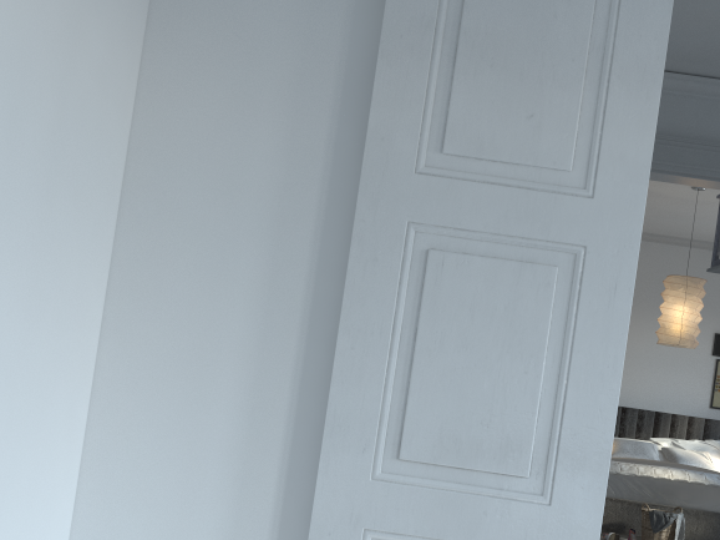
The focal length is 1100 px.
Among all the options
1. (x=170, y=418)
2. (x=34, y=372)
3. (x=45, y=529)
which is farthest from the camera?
(x=170, y=418)

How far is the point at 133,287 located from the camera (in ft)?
8.87

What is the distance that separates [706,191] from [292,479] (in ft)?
21.6

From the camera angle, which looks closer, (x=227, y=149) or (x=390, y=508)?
(x=390, y=508)

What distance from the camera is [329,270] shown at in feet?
8.74

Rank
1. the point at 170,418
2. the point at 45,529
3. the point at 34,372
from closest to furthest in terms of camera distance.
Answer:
1. the point at 34,372
2. the point at 45,529
3. the point at 170,418

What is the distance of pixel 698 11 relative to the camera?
4662 mm

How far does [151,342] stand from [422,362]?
25.9 inches

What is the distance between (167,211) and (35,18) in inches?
26.4

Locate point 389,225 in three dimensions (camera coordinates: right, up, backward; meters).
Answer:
(0.07, 0.10, -2.58)

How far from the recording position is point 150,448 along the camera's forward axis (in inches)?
105

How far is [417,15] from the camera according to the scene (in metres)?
2.62

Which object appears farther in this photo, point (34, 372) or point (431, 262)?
point (431, 262)

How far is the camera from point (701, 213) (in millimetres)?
9445

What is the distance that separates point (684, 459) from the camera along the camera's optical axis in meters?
10.0

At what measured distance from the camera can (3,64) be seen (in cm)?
203

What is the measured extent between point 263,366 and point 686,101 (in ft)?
12.1

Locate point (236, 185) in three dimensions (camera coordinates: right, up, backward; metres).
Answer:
(-0.29, 0.20, -2.70)

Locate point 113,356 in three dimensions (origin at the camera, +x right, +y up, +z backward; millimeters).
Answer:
(-584, -207, -2694)

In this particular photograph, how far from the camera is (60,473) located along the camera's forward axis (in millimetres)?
2552

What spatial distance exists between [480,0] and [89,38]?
880mm

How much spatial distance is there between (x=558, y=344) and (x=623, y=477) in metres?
6.65
